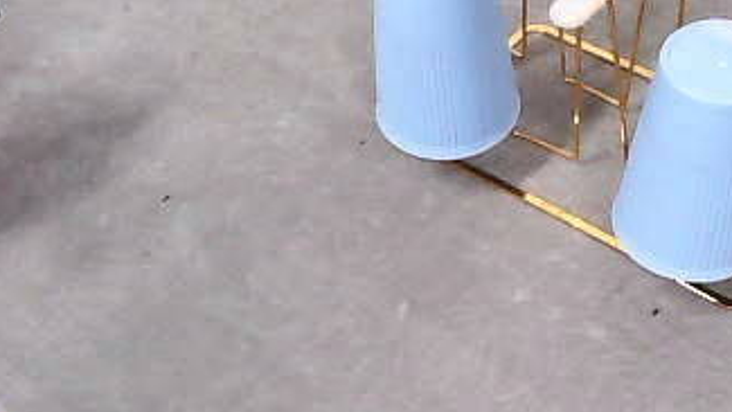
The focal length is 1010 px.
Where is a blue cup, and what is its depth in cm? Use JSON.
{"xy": [440, 39], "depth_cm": 47.8}
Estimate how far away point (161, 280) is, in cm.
57.2
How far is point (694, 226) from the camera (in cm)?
47.8
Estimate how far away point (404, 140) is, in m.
0.531
